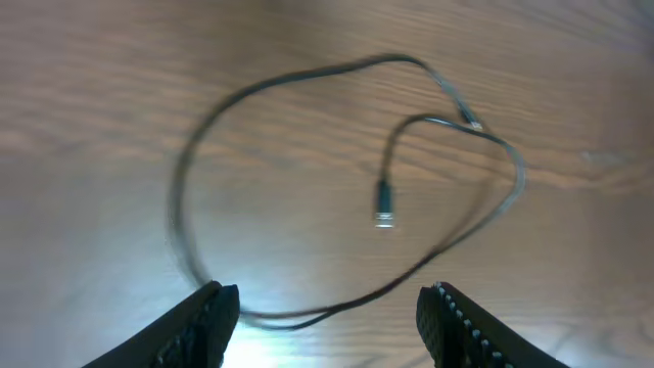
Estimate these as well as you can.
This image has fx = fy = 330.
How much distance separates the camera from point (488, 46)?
36.6 cm
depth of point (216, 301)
8.9 cm
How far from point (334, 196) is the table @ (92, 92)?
21.1 cm
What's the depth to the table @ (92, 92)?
24.7 cm
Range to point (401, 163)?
33.4 cm
